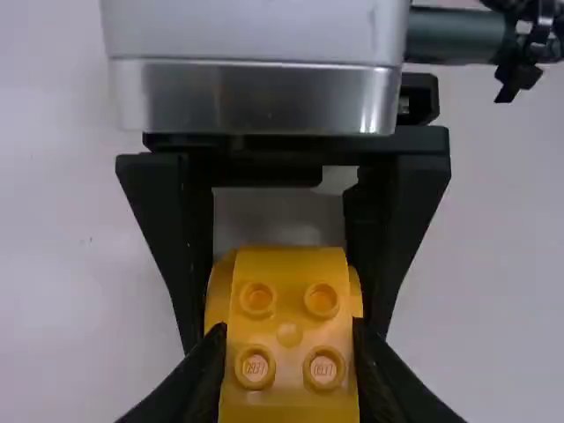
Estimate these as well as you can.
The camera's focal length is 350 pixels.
Of the spot at [143, 100] and the spot at [496, 343], the shallower in depth is the spot at [143, 100].
The z-distance from the camera to the spot at [353, 180] is 7.2 in.
In the comparison between the spot at [455, 352] and the spot at [550, 140], the closer to the camera is the spot at [455, 352].
Measured from the camera, the spot at [34, 178] is 6.8 in away.
The spot at [108, 142] sits 7.4 in from the camera.
